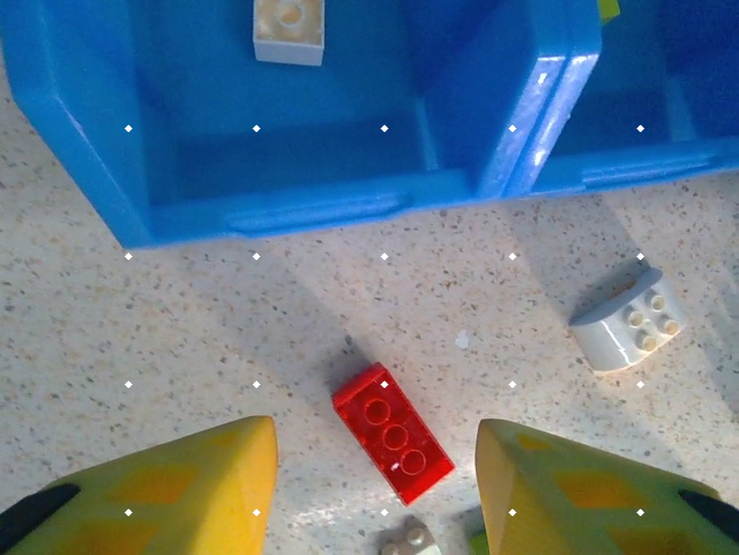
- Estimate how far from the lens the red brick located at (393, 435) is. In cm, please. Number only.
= 22.1
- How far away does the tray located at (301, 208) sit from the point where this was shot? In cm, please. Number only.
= 17.9
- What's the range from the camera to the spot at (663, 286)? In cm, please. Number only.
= 24.7
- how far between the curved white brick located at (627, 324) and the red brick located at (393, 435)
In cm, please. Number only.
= 13.9
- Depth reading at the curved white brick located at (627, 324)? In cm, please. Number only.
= 24.0
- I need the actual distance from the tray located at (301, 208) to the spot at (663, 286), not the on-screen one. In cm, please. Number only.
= 20.5
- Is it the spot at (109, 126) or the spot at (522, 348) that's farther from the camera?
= spot at (522, 348)
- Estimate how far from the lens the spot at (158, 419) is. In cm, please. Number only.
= 22.2
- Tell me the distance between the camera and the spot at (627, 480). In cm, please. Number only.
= 6.5
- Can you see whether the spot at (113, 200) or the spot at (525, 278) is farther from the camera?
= spot at (525, 278)
